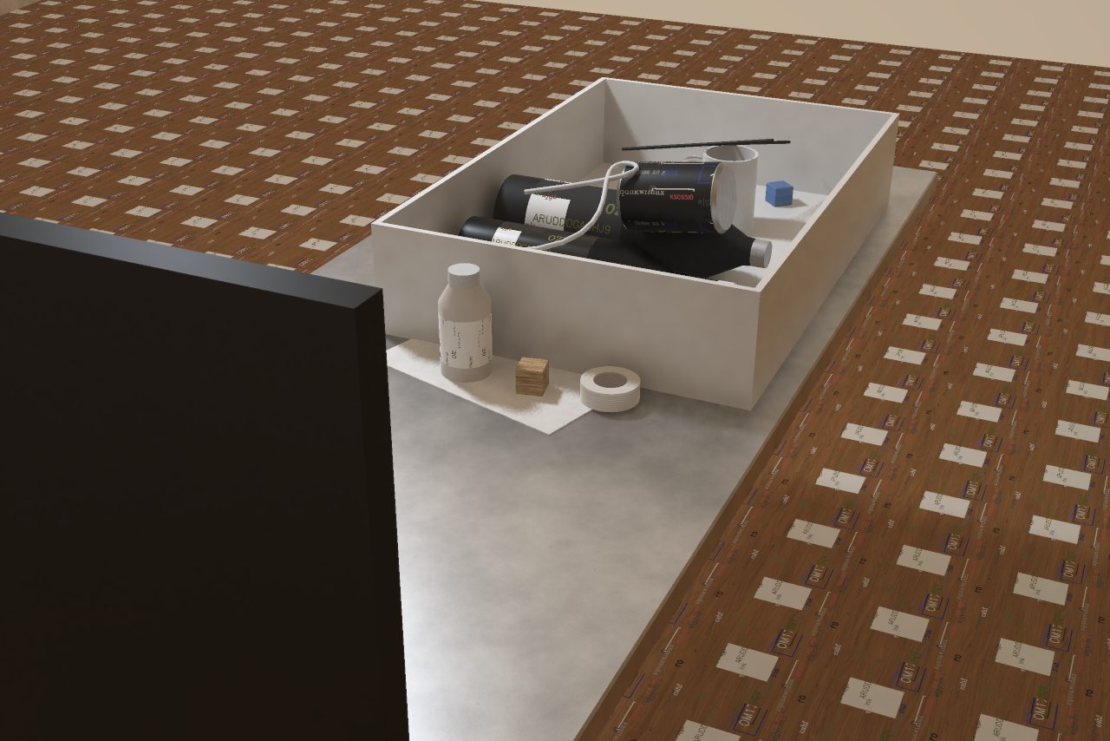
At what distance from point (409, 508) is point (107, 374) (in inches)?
22.14

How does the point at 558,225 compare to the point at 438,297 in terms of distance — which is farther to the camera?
the point at 558,225

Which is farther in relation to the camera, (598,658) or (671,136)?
(671,136)

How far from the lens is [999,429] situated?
9.257 feet

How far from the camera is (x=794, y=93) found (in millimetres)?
5050

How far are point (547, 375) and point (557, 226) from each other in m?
0.278

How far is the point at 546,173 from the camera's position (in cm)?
171.3

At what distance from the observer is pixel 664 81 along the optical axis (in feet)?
17.033

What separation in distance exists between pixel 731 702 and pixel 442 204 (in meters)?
0.993

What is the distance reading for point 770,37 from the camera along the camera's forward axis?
580.6 cm

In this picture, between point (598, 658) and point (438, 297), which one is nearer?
point (598, 658)

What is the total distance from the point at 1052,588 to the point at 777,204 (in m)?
1.016

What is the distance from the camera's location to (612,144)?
6.127 ft

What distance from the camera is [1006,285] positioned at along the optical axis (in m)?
3.480

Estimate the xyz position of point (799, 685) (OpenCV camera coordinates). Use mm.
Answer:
(380, 487, 2112)

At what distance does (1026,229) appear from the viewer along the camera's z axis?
3.831 metres

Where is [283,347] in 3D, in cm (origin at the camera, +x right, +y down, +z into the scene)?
(-10.3, -0.9, 51.9)
